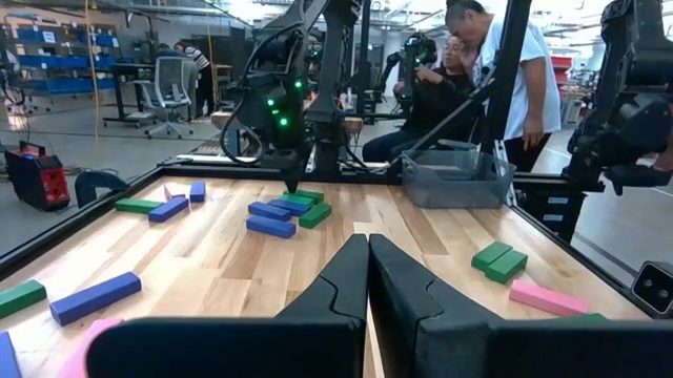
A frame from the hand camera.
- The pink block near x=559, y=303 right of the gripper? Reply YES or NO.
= YES
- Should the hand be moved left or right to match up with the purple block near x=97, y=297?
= left
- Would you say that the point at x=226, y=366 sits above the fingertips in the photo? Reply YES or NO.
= NO
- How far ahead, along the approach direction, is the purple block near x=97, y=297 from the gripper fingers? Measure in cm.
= 18.8
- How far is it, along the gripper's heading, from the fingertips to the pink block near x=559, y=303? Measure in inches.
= 8.3
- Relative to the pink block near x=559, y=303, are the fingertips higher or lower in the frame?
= higher
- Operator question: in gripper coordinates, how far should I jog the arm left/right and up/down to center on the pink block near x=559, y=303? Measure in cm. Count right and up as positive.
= 23.2, -18.7
